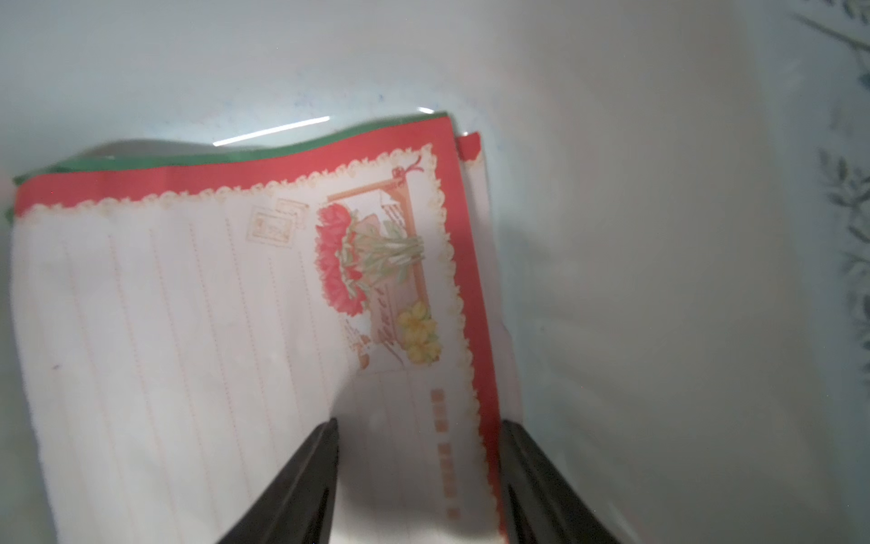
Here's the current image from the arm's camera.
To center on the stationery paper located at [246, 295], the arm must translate left.
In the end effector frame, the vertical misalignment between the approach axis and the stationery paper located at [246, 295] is 41 mm up.
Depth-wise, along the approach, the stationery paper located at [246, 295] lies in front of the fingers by 13 mm.
